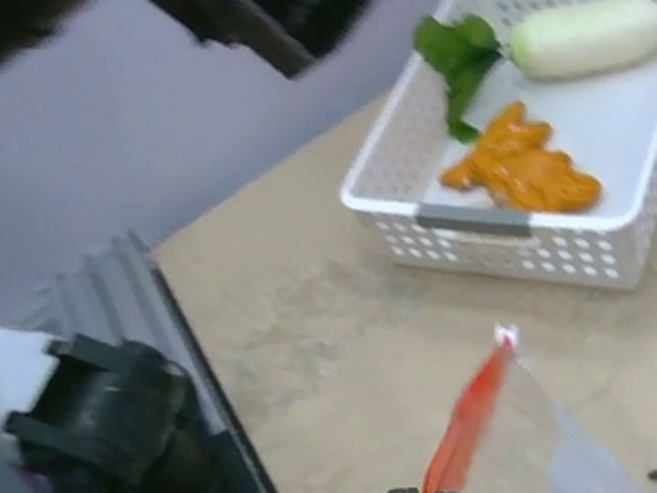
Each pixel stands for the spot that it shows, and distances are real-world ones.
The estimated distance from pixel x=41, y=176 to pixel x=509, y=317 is 416 mm.
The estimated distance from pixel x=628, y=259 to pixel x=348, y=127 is 341 mm.
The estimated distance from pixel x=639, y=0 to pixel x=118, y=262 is 506 mm.
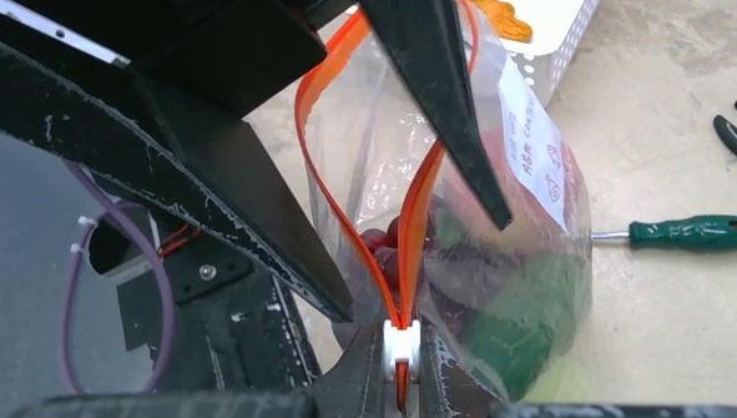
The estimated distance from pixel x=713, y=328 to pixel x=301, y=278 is 336 mm.
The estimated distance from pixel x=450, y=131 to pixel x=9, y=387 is 484 mm.
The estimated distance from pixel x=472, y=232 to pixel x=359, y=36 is 84 mm.
